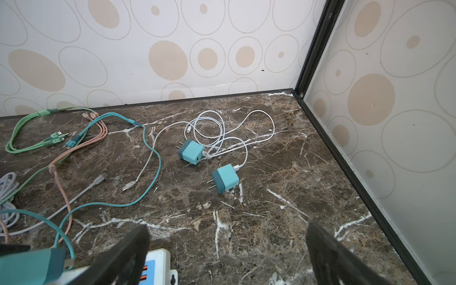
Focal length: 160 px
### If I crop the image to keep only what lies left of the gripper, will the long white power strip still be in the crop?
Yes.

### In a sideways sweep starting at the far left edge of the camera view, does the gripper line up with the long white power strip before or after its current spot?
Before.

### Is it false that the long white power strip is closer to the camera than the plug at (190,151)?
No.

